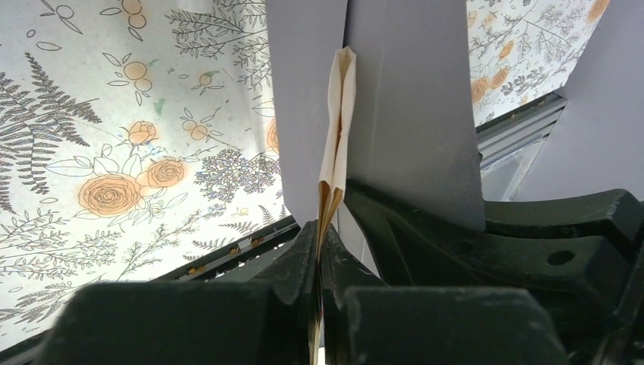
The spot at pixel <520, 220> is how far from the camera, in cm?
Around 12.4 cm.
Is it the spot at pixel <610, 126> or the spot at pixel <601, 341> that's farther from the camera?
The spot at pixel <610, 126> is the farther one.
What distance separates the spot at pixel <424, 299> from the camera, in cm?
Roughly 3.3 cm from the viewpoint.
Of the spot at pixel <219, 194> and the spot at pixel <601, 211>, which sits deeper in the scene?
I think the spot at pixel <219, 194>.
